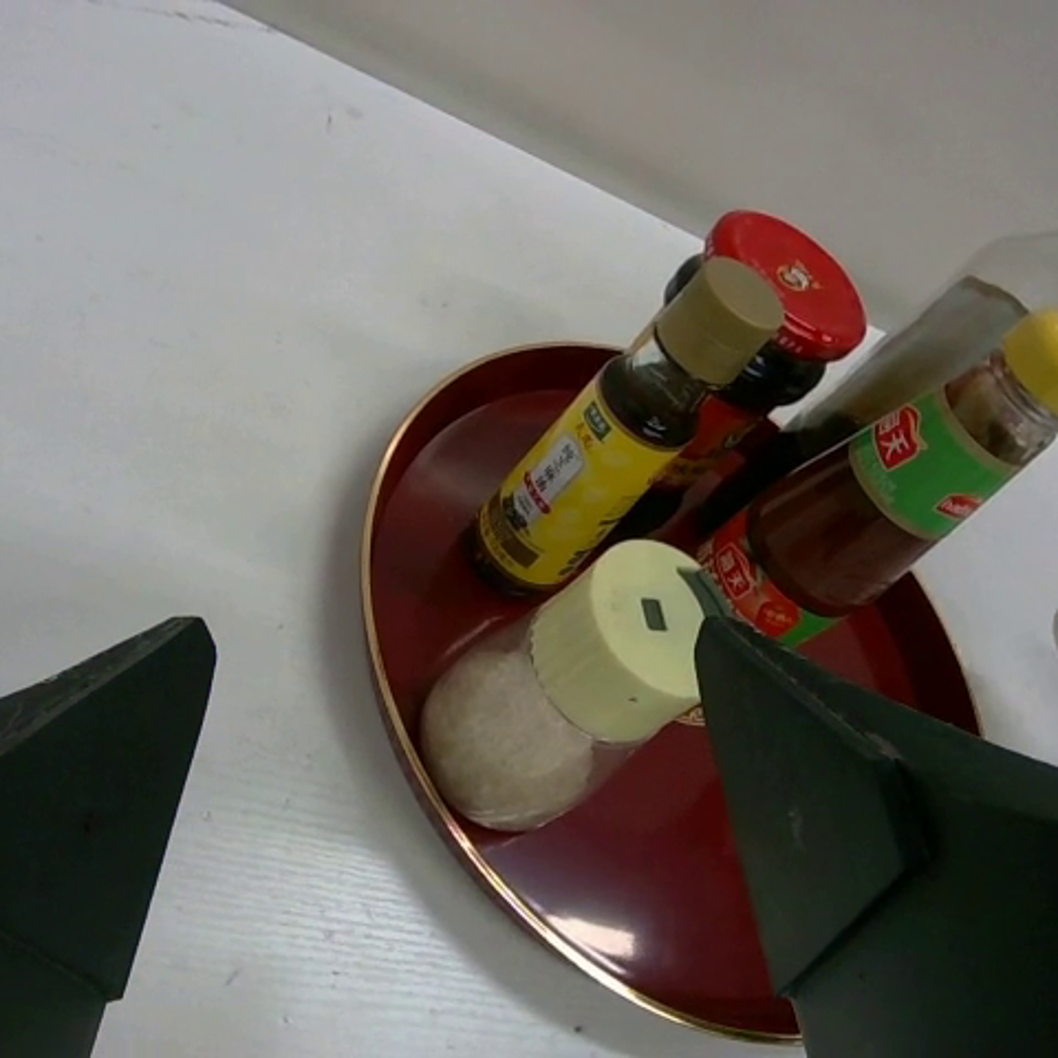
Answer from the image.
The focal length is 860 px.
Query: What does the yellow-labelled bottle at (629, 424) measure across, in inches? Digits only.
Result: 1.4
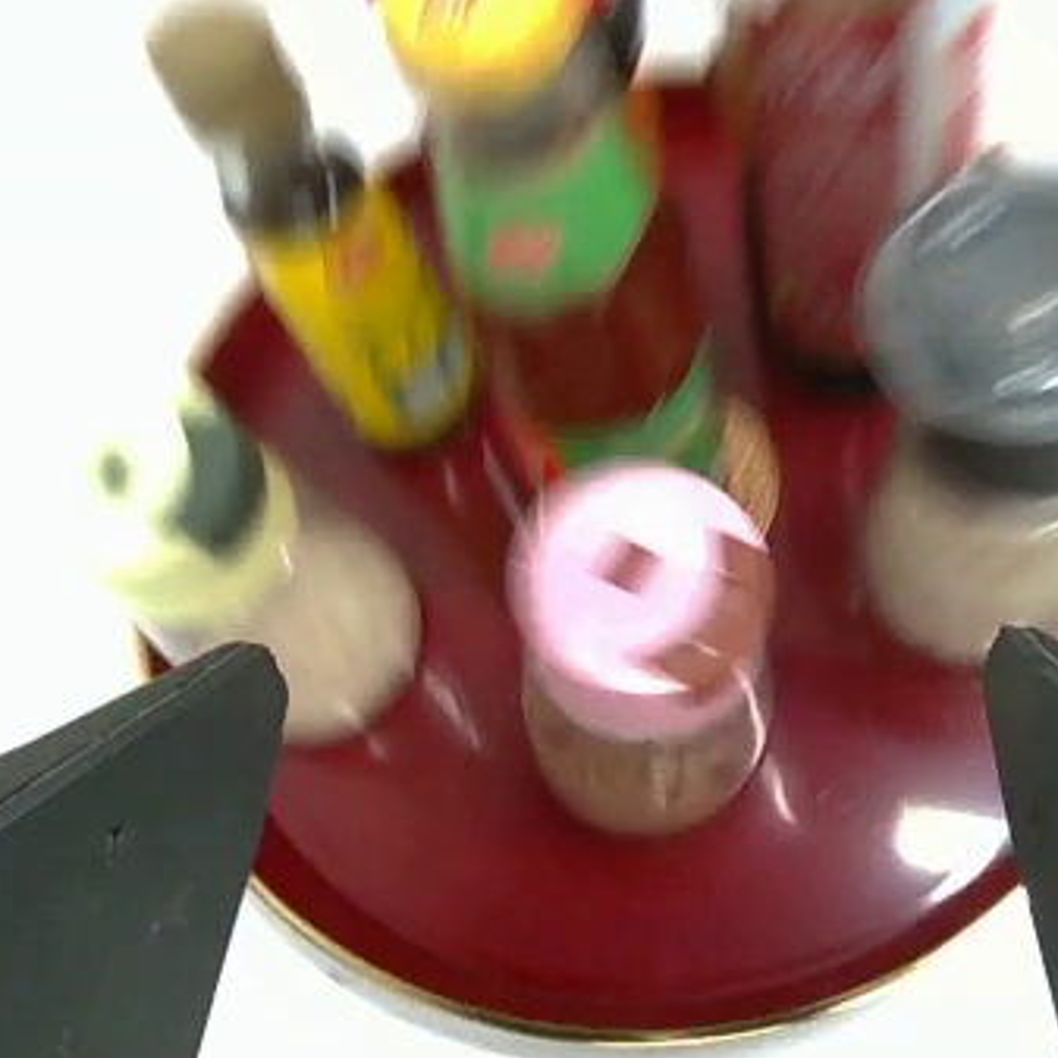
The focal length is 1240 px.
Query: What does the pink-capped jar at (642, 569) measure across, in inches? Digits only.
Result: 1.8
